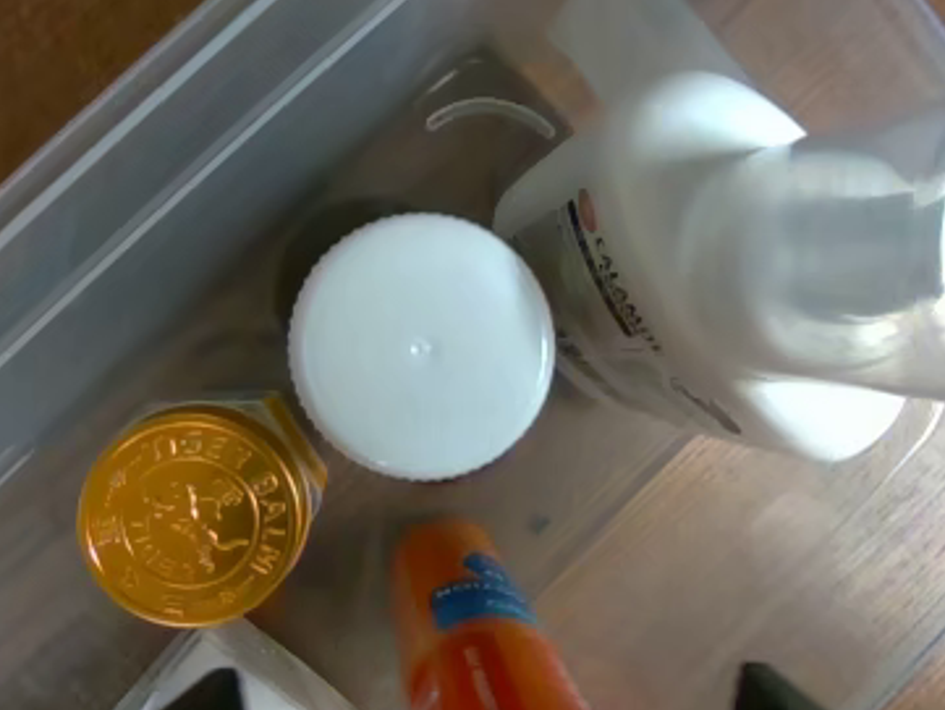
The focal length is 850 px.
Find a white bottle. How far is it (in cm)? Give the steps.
Location: (619, 221)
Edges: (615, 108), (772, 446)
Span in the image = √((772 - 615)² + (446 - 108)²) = 373 px
Physical span ≈ 5.4 cm
Distance from the camera = focal length × physical span / span in the image = 850 × 5.4 / 373 = 12.3 cm
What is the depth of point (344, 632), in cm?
21.5
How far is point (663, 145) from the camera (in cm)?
11.3
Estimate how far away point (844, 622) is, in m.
0.237
